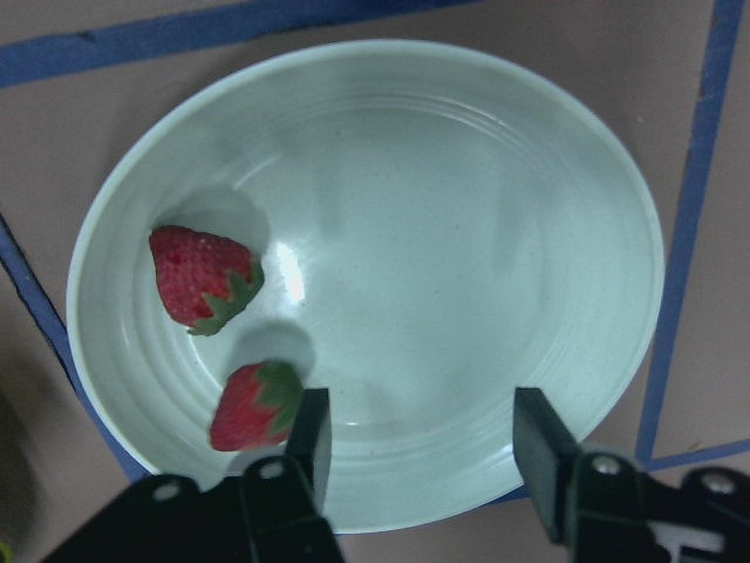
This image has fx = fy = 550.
the plate at (451, 225) camera distance (cm):
19
the plate at (451, 225) side relative to gripper (left/right):
right
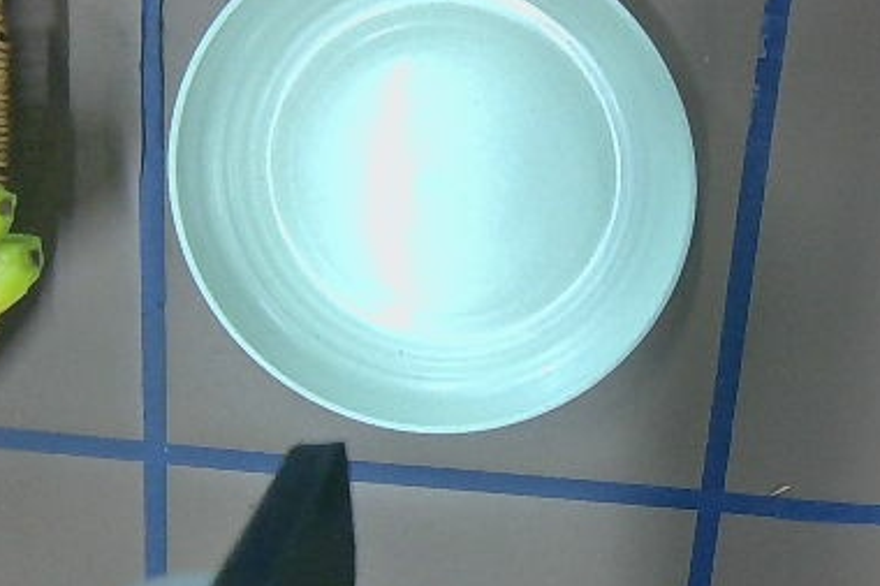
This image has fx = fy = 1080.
the plate at (431, 167) camera distance (cm):
42
the plate at (431, 167) side relative to gripper (left/right):
left
